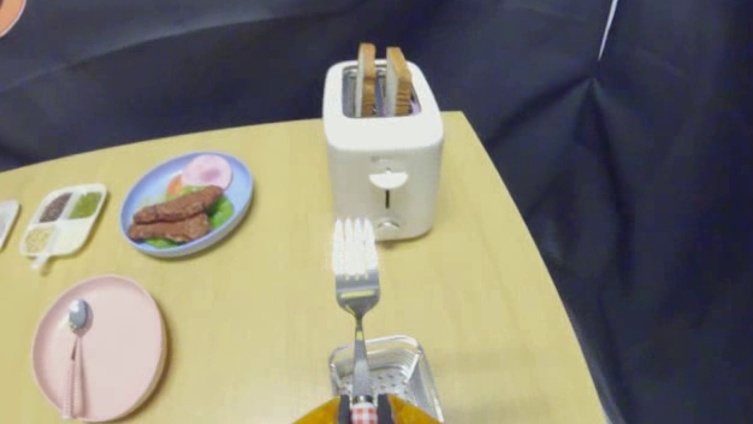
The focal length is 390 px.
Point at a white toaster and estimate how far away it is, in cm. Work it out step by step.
Pixel: (384, 148)
Endpoints: (328, 150), (440, 150)
Size in the image = 440 - 328 = 112 px
Real size ≈ 10.9 cm
Depth = focal length × real size / size in the image = 390 × 10.9 / 112 = 38.0 cm
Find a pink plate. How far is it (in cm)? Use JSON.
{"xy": [122, 339], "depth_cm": 36.8}
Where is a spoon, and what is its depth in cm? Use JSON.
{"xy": [79, 314], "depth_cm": 36.8}
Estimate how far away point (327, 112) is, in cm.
39.7
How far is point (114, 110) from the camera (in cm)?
64.8
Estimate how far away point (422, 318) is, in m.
0.411
